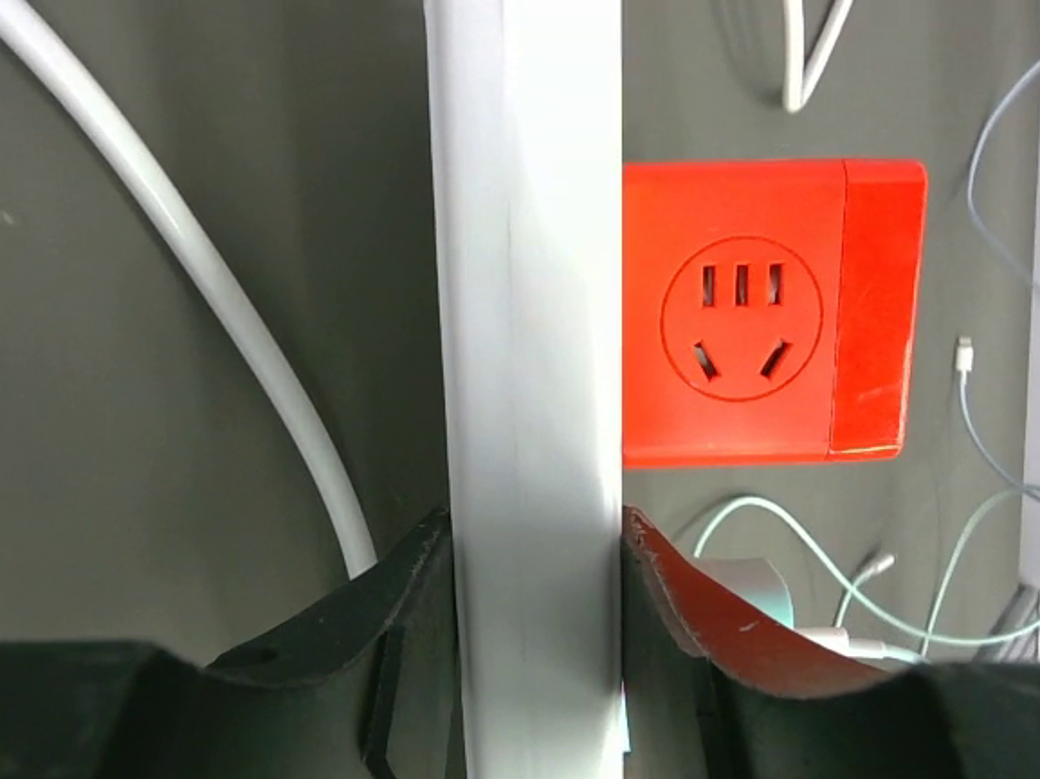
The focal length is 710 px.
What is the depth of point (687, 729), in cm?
7.2
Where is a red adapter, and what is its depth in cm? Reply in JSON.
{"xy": [770, 271], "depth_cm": 13.1}
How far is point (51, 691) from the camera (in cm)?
3.3
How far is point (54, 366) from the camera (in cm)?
12.6
